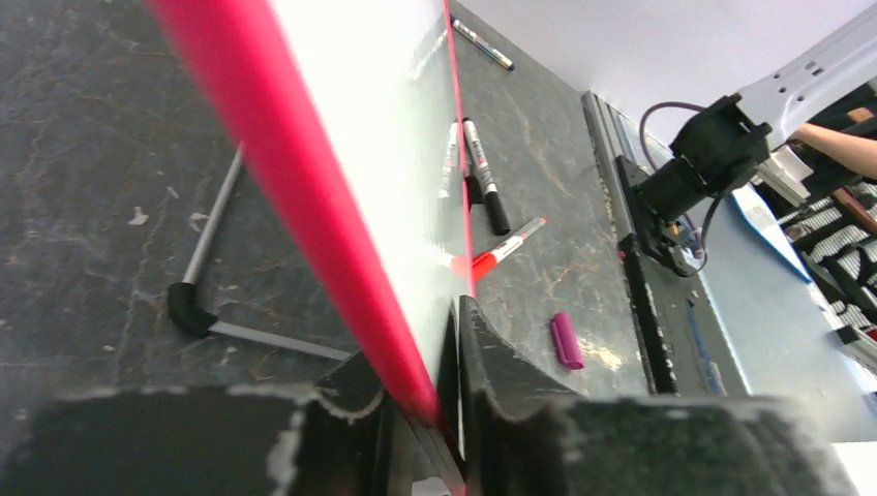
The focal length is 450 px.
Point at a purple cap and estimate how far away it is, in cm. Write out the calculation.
Pixel: (562, 322)
Endpoints: (557, 313), (573, 369)
Apparent size = √((573 - 557)² + (369 - 313)²) = 58 px
Physical size ≈ 4.1 cm
Depth = focal length × physical size / apparent size = 450 × 4.1 / 58 = 31.8 cm
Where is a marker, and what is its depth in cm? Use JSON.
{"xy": [497, 217], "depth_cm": 36.1}
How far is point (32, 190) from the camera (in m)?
0.18
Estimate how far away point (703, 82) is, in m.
0.76
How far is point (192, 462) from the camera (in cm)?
3.1
